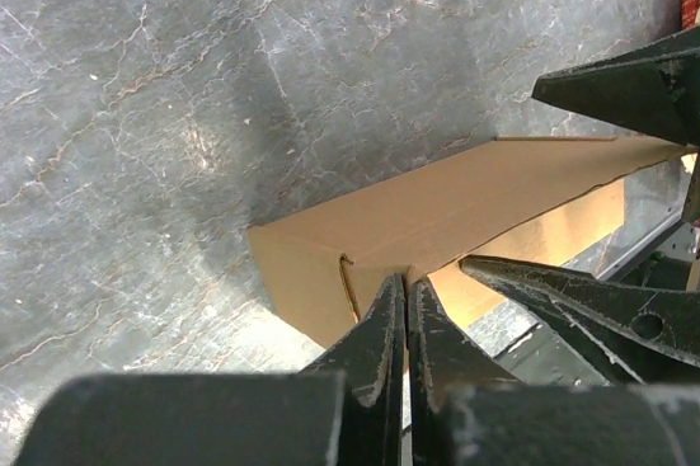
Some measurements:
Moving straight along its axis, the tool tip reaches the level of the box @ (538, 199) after 5.8 cm.
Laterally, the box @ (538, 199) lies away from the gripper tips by 5.3 cm to the right.
